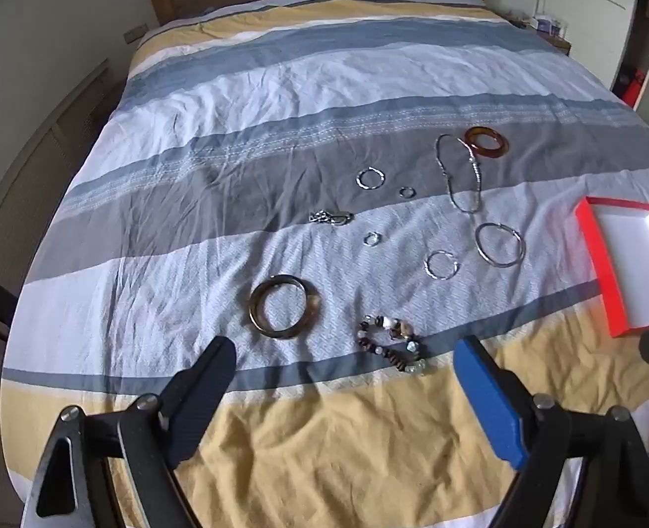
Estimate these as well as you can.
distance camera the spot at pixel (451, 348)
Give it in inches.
Approx. 11.3 in.
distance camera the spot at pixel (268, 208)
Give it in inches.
Approx. 16.6 in.
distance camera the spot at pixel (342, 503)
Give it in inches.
Approx. 8.9 in.
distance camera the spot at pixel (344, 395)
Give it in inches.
Approx. 11.0 in.
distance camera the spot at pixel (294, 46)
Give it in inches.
Approx. 30.4 in.
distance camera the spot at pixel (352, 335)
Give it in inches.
Approx. 12.3 in.
